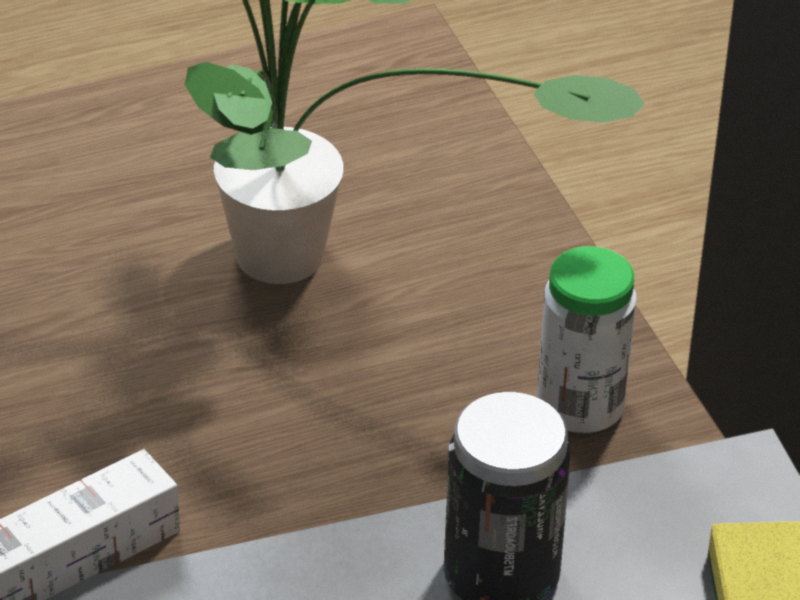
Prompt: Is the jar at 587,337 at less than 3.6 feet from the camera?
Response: No

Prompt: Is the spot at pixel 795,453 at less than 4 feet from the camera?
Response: No

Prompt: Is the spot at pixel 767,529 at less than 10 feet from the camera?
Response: Yes

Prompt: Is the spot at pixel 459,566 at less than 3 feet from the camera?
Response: No

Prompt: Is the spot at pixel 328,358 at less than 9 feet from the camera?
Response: Yes

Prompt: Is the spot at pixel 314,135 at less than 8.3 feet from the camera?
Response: Yes

